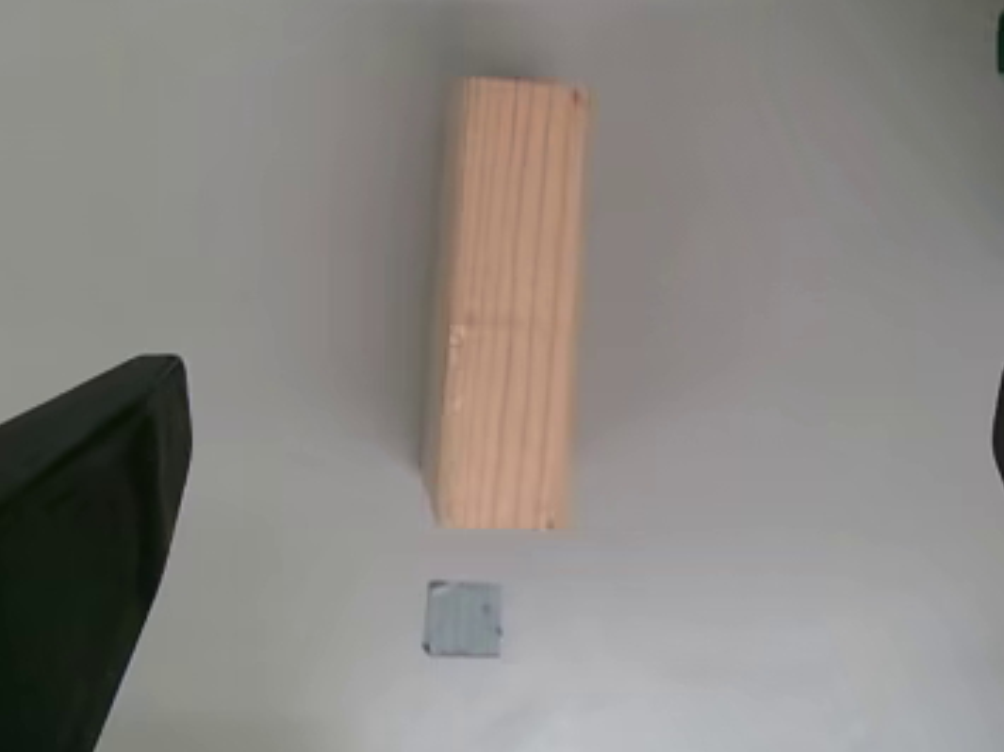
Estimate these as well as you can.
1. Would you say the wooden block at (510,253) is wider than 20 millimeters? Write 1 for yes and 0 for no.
1
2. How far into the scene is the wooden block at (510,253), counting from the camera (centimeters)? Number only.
30.3
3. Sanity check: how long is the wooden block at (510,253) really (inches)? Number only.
4.8
